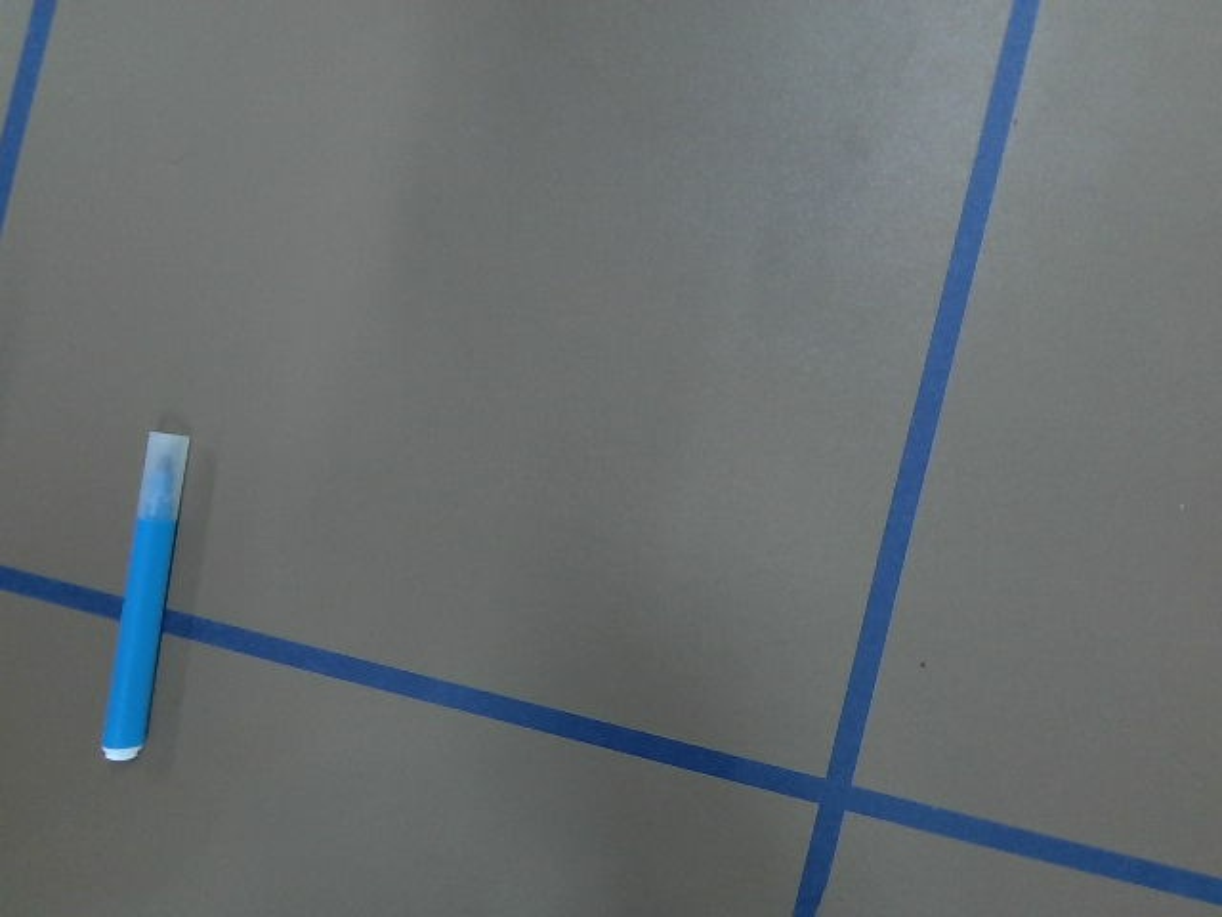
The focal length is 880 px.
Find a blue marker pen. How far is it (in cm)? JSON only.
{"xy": [125, 730], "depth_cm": 35.2}
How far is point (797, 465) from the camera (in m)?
0.348
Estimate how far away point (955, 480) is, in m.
0.343
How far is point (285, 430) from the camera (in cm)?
36.3
